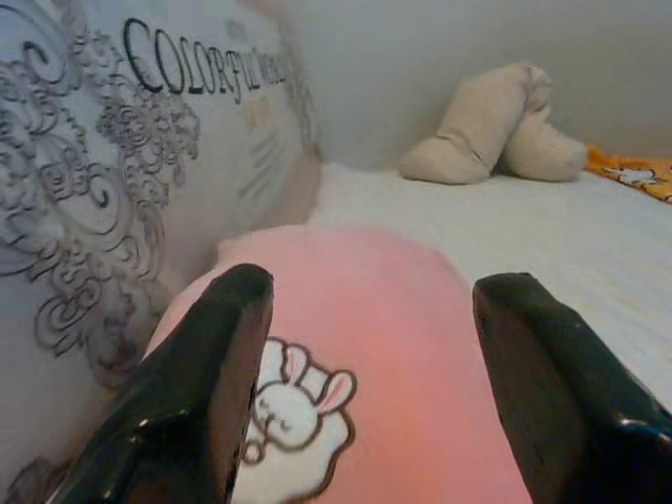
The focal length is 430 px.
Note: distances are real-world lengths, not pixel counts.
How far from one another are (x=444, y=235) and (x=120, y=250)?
0.624 m

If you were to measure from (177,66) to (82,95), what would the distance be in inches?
6.97

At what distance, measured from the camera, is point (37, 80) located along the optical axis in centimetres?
24.8

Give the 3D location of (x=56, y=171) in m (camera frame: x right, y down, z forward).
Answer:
(-0.169, -0.047, 0.252)

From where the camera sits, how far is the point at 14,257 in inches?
8.48

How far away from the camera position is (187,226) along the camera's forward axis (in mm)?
415

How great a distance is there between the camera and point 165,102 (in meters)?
0.403

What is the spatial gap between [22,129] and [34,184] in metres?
0.030

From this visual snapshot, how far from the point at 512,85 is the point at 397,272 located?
1.011m

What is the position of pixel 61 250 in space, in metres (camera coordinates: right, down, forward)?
(-0.162, 0.000, 0.247)

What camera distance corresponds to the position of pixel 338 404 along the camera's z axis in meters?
0.204

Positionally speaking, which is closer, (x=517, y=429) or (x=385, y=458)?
(x=517, y=429)

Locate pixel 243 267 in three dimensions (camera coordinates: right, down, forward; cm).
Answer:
(-2.4, 0.4, 10.4)

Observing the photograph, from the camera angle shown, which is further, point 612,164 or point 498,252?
point 612,164

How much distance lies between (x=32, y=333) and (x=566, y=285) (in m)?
0.641

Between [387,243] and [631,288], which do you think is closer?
[387,243]

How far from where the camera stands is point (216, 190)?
0.503 meters

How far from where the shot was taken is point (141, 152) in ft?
1.144

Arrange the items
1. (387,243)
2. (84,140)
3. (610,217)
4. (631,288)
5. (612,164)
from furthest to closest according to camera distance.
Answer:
(612,164)
(610,217)
(631,288)
(387,243)
(84,140)

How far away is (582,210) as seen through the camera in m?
0.931

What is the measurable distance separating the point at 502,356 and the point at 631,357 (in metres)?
0.482

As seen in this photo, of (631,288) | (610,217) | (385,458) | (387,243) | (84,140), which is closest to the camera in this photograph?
(385,458)

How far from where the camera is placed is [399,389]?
0.216 m
